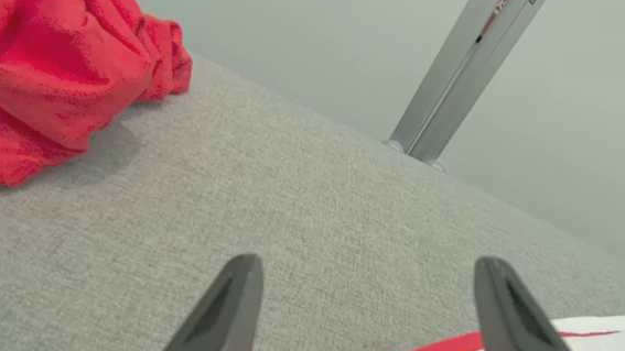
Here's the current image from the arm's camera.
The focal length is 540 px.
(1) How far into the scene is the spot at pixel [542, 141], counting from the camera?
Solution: 70.2 centimetres
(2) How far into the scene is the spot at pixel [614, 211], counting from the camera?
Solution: 73.0 centimetres
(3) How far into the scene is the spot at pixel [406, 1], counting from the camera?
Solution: 65.0 centimetres
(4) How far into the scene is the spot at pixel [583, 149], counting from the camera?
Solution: 69.7 centimetres
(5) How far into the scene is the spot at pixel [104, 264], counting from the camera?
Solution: 20.6 centimetres
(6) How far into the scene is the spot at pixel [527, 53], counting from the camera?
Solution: 65.5 centimetres
